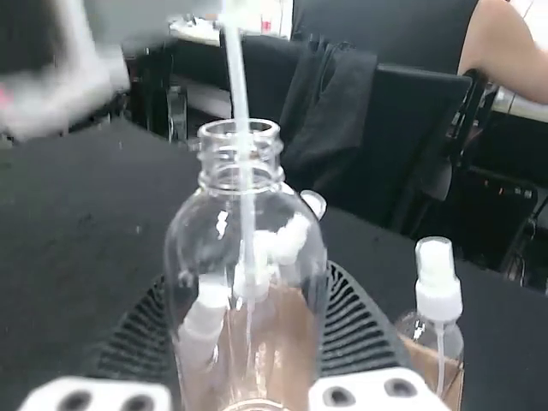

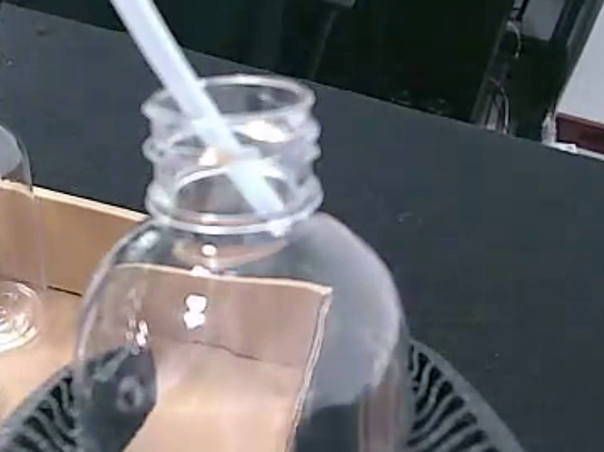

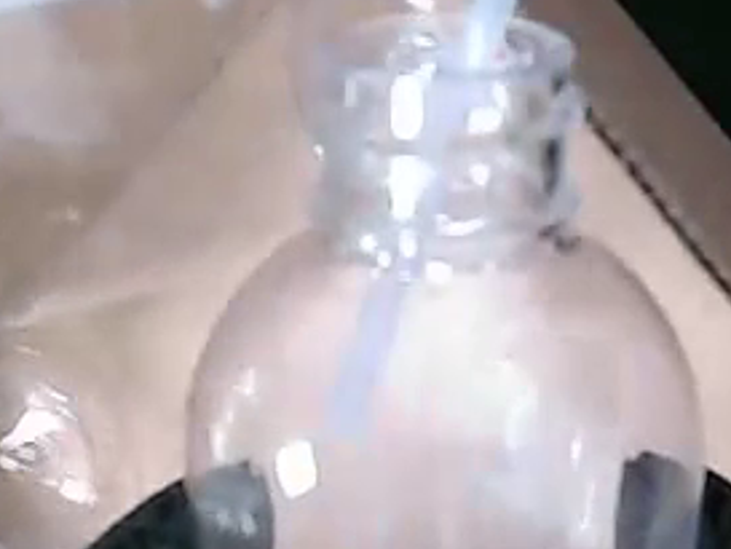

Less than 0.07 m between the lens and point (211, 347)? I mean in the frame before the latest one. No.
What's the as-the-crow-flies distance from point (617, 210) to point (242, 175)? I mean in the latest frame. 0.059 m.
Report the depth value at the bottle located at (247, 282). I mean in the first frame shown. 0.097 m.
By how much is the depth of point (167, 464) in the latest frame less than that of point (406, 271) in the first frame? 0.194 m.
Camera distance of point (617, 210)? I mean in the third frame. 0.157 m.
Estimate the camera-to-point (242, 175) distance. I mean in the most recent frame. 0.186 m.
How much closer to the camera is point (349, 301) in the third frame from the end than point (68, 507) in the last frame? 0.117 m.
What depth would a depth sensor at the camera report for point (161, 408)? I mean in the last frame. 0.206 m.
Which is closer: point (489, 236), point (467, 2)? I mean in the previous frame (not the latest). Point (489, 236).
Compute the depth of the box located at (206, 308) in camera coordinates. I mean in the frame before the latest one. 0.098 m.
